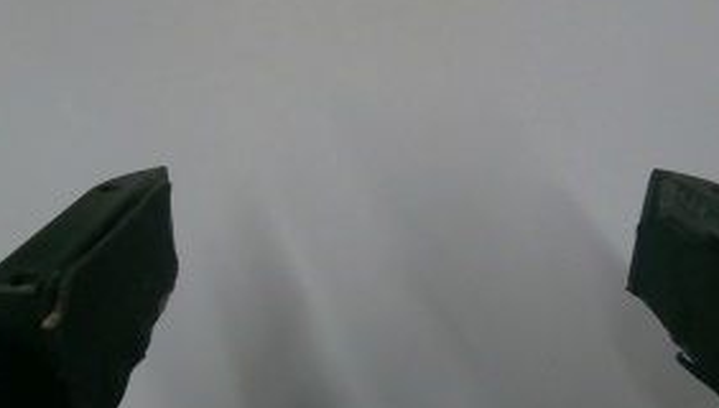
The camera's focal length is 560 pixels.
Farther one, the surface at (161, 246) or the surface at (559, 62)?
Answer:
surface at (559, 62)
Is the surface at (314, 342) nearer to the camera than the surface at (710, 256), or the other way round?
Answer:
surface at (710, 256)
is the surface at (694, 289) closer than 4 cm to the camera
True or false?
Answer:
False
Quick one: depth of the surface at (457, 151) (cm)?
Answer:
17.1
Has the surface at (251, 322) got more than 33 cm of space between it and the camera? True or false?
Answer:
False
